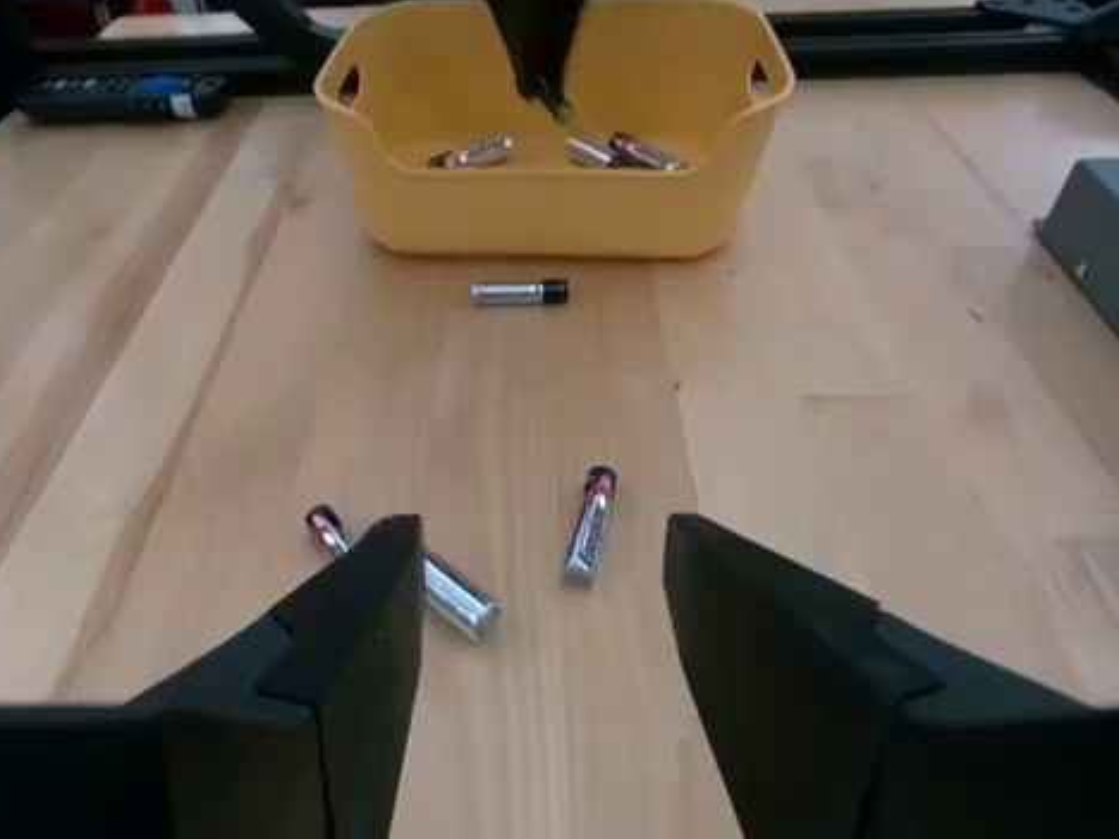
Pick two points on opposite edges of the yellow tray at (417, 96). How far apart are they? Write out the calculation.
True span ≈ 17.8 cm
Opposite edges: (331, 126), (771, 126)
Span in the image = 771 − 331 = 440 px
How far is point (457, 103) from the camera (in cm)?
43.2
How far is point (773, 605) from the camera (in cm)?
7.7
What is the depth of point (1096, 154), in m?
0.414
